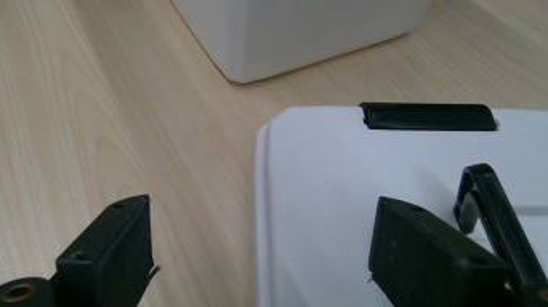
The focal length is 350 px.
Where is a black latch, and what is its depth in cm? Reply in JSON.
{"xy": [427, 117], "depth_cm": 18.0}
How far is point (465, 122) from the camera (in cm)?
17.9
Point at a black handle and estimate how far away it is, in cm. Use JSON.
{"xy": [497, 216], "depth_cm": 11.1}
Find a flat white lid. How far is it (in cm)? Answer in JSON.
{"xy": [370, 183], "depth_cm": 16.1}
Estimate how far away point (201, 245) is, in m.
0.174
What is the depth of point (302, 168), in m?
0.165
